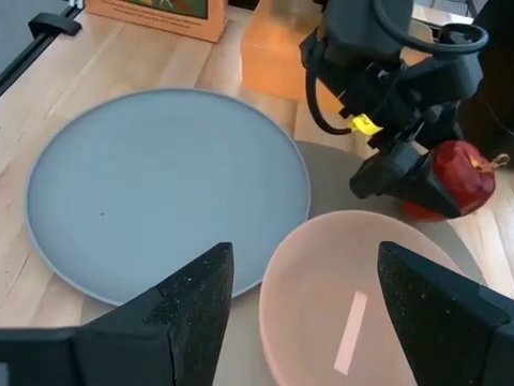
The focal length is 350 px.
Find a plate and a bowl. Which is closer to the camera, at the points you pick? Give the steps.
Plate: pixel (168, 176), depth: about 35.5 cm
Bowl: pixel (328, 333), depth: about 29.2 cm
Comparison: 29.2 < 35.5
Closer to the camera: bowl
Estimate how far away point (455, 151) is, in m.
0.329
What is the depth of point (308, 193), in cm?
35.8
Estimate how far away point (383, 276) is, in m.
0.102
